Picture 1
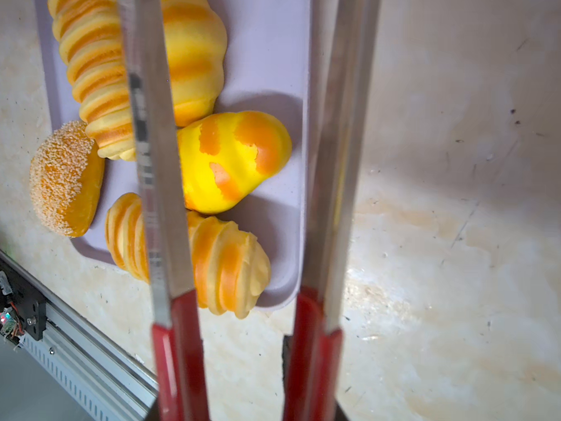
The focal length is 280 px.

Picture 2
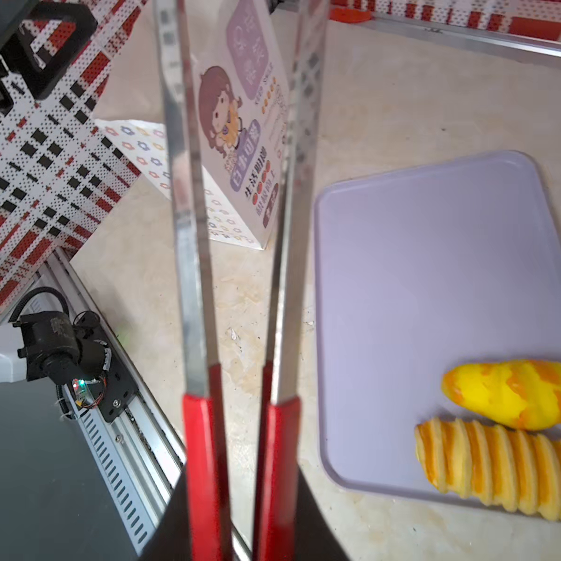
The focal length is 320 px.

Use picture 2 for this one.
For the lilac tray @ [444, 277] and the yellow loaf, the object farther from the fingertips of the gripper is the lilac tray.
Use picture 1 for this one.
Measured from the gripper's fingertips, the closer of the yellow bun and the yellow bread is the yellow bread.
